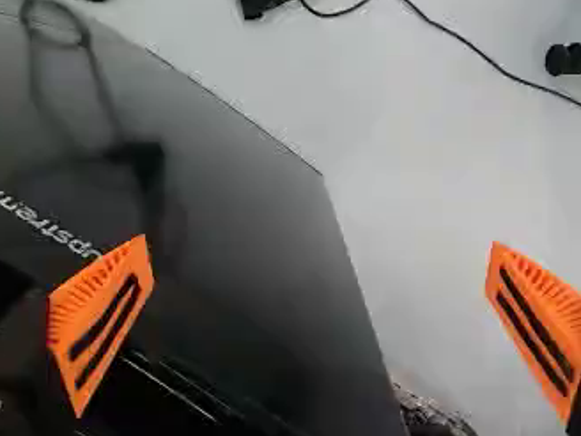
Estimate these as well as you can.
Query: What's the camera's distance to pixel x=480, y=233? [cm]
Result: The depth is 99.9 centimeters.
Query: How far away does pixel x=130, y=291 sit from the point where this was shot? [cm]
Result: It's 17.1 centimeters away.
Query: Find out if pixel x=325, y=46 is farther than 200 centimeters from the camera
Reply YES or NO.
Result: NO.
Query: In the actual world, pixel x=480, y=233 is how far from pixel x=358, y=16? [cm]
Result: My estimate is 58.0 centimeters.
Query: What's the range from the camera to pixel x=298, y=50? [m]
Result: It's 0.875 meters away.
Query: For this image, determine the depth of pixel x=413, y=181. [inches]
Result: About 37.9 inches from the camera.
